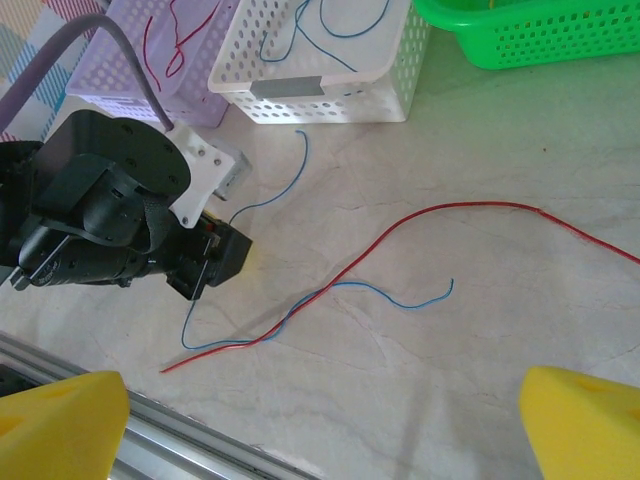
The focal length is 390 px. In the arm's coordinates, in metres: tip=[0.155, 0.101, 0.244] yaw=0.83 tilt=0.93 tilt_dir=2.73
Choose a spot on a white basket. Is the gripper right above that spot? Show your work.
White basket: pixel (305, 89)
Going straight down, the gripper lands at: (447, 400)
Error right in the image ≈ -0.079 m
Error up in the image ≈ 0.261 m
Image right, in the arm's axes = (cos(yaw), sin(yaw)) = (cos(0.83), sin(0.83)) = (0.675, 0.738)
Image up, in the arm's axes = (-sin(yaw), cos(yaw)) = (-0.738, 0.675)
Move = error right · image right + error up · image up = -0.079 · (0.675, 0.738) + 0.261 · (-0.738, 0.675) = (-0.246, 0.118) m
New position = tip + move = (0.155, 0.101) + (-0.246, 0.118) = (-0.091, 0.219) m
Length of the move = √((-0.246)² + 0.118²) = 0.273 m
Lined up (within 0.02 m)? 0.273 ≥ 0.02, so no
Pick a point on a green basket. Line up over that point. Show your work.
Green basket: pixel (518, 32)
Going straight down, the gripper lands at: (447, 400)
Error right in the image ≈ 0.095 m
Error up in the image ≈ 0.251 m
Image right, in the arm's axes = (cos(yaw), sin(yaw)) = (cos(0.83), sin(0.83)) = (0.675, 0.738)
Image up, in the arm's axes = (-sin(yaw), cos(yaw)) = (-0.738, 0.675)
Move = error right · image right + error up · image up = 0.095 · (0.675, 0.738) + 0.251 · (-0.738, 0.675) = (-0.121, 0.240) m
New position = tip + move = (0.155, 0.101) + (-0.121, 0.240) = (0.034, 0.341) m
Length of the move = √((-0.121)² + 0.240²) = 0.269 m
Lined up already (within 0.02 m)? 0.269 ≥ 0.02, so no
